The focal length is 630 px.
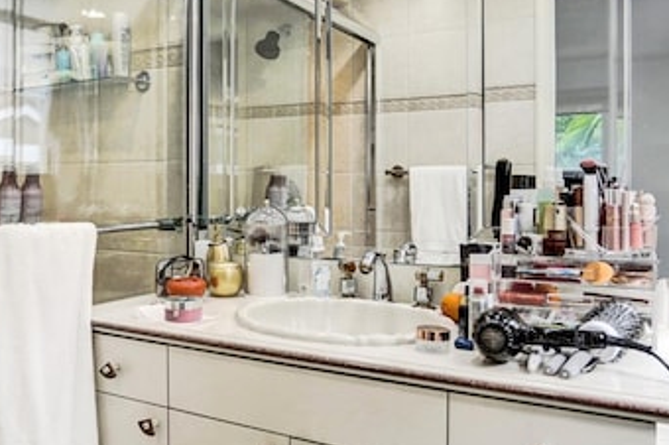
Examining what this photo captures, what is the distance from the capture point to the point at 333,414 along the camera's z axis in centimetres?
130

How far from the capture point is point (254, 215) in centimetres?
202

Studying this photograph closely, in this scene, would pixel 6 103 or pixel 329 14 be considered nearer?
pixel 6 103

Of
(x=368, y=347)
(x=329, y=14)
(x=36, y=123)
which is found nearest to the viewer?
(x=368, y=347)

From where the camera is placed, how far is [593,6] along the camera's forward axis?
1.61 metres

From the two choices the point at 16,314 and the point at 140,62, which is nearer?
the point at 16,314

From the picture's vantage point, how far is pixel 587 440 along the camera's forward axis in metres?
1.10

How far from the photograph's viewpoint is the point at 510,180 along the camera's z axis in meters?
1.70

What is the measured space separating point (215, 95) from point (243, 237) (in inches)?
19.1

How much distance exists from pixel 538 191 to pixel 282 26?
938mm

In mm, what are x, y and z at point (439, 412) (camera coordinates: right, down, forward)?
(186, 343, 1205)

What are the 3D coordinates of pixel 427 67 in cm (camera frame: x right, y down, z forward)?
(26, -43, 179)

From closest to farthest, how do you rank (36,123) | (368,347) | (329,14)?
(368,347), (36,123), (329,14)

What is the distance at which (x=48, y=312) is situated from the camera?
4.81 ft

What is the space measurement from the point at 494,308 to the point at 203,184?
1.12 metres

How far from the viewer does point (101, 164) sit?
1.84 meters

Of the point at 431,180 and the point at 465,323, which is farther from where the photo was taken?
the point at 431,180

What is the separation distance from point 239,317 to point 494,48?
97 centimetres

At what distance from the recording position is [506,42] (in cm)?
169

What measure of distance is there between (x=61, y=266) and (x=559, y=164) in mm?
1260

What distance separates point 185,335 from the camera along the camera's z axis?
1.45 m

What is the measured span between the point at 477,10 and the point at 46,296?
52.0 inches

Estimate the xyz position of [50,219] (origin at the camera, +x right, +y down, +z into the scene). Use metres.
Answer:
(-0.75, -0.01, 1.60)
